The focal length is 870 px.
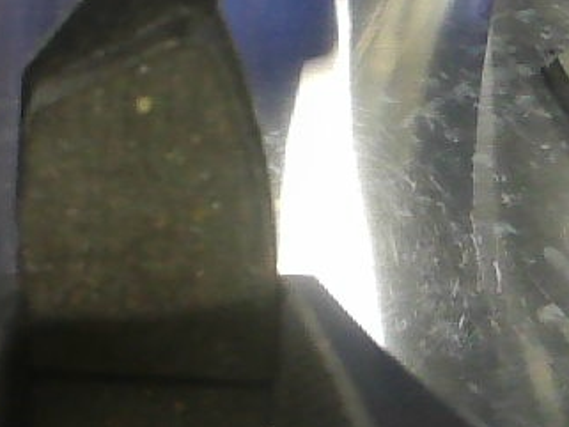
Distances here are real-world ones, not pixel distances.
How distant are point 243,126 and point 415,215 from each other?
358 millimetres

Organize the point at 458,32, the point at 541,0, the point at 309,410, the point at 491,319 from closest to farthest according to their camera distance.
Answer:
the point at 309,410, the point at 491,319, the point at 458,32, the point at 541,0

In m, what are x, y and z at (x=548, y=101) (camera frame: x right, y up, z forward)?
(0.158, 0.069, 0.557)

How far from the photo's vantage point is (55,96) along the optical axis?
0.101 m

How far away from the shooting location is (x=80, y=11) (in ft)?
0.355

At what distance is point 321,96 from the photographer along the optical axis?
1.604 feet

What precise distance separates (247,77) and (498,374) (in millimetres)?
194

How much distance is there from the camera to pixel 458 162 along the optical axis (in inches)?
19.44

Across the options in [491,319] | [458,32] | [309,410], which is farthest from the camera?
[458,32]

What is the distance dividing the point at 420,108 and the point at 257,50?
9.8 centimetres

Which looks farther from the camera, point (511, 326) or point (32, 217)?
point (511, 326)

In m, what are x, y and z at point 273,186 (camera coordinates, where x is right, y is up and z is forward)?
(-0.005, 0.013, 0.418)

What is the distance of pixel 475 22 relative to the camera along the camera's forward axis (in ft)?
1.930

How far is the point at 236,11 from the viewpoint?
515mm

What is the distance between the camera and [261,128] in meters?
0.457

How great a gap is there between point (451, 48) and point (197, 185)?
47.8cm

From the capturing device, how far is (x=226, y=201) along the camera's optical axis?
0.107 meters

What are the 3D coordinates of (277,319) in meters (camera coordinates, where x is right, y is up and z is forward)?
(-0.001, -0.013, 0.113)

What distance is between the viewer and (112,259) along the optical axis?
0.351 ft

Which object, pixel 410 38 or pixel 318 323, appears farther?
pixel 410 38

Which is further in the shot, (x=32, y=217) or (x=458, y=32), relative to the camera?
(x=458, y=32)

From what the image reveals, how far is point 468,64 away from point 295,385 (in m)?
0.477
